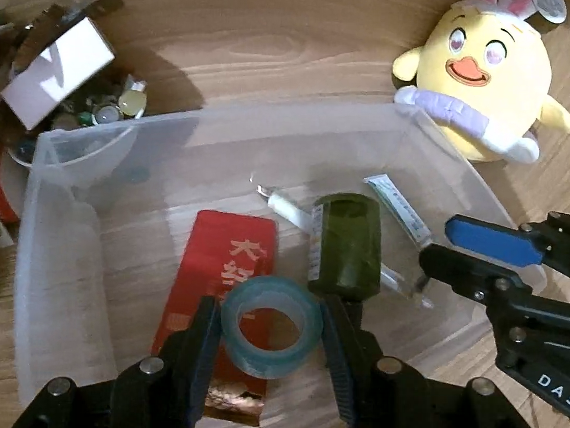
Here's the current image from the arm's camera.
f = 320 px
(1) Let's figure out how wide the blue tape roll seen at [276, 292] is. (Unit: centimeters) Roughly is fine. Write numbers in words.
Solution: Four centimetres
(2) Is it the red packet or the blue tape roll seen at [276, 292] that's farther from the camera?
Solution: The red packet
